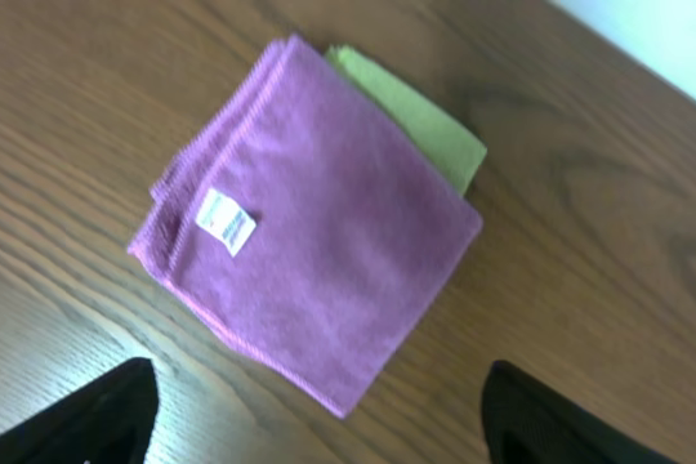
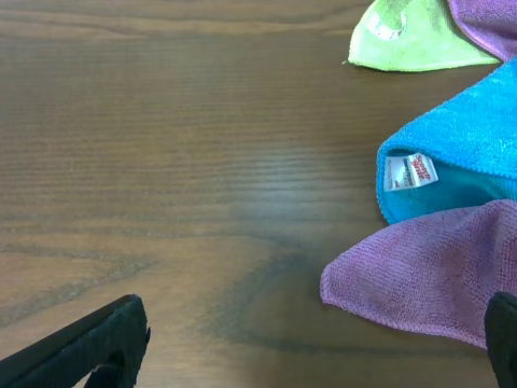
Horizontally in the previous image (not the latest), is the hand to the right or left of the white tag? Right
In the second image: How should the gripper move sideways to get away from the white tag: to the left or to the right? Left
